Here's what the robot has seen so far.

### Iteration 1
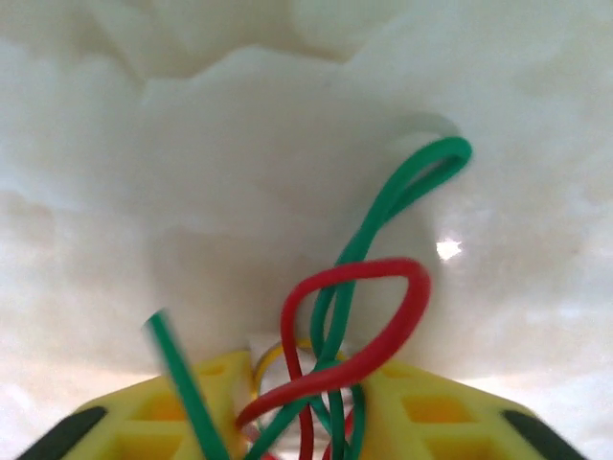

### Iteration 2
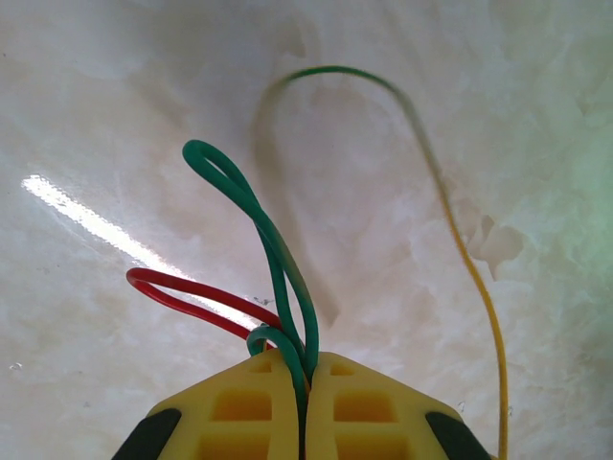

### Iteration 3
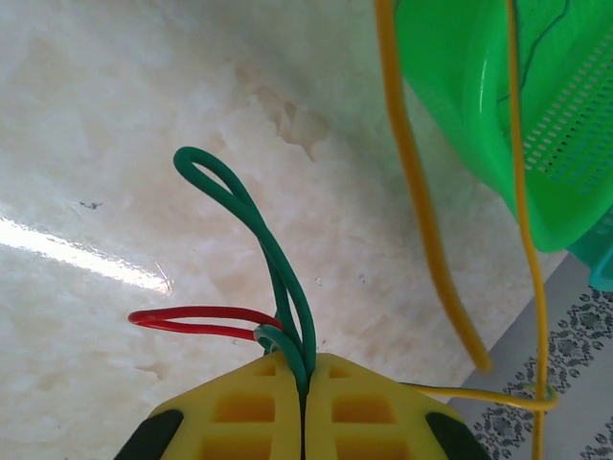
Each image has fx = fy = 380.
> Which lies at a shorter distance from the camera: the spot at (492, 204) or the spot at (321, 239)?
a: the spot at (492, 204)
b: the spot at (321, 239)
b: the spot at (321, 239)
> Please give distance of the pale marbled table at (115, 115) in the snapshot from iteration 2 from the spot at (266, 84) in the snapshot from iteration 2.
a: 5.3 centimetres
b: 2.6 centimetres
a: 5.3 centimetres
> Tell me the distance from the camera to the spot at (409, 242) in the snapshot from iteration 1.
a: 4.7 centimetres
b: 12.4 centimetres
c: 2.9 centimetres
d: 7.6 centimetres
d: 7.6 centimetres
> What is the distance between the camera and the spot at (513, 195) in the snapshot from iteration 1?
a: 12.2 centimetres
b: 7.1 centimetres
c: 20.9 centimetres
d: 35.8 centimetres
b: 7.1 centimetres
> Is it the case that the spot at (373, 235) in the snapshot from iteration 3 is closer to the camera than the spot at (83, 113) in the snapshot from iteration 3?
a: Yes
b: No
b: No
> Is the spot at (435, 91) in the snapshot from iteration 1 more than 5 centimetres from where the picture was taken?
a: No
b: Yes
b: Yes
